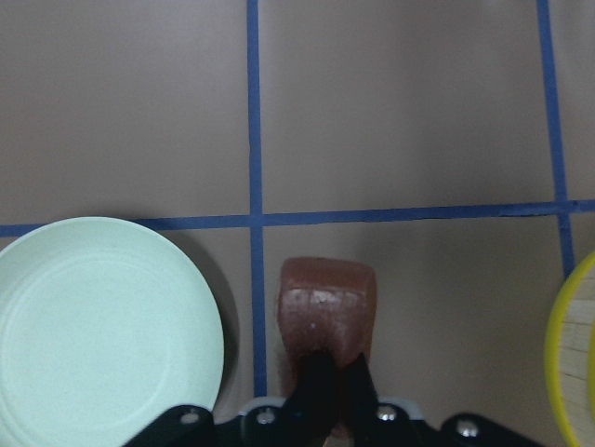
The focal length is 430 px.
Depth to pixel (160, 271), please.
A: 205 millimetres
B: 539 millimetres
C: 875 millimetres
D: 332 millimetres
D: 332 millimetres
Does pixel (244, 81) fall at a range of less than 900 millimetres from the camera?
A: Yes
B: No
A: Yes
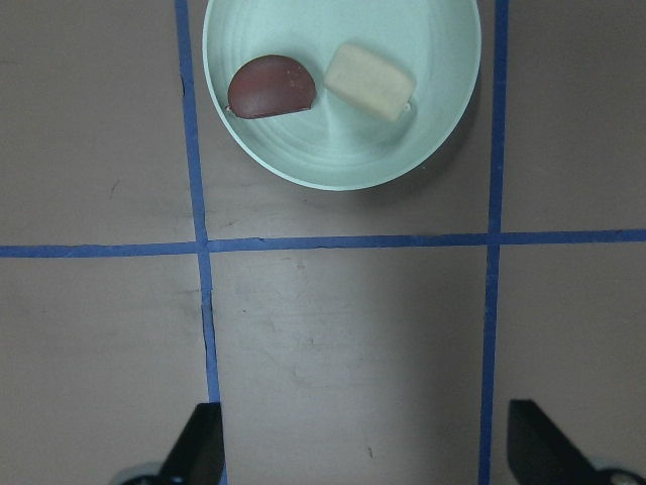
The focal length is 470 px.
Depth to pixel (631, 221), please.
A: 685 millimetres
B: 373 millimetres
B: 373 millimetres
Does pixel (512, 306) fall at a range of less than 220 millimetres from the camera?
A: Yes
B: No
B: No
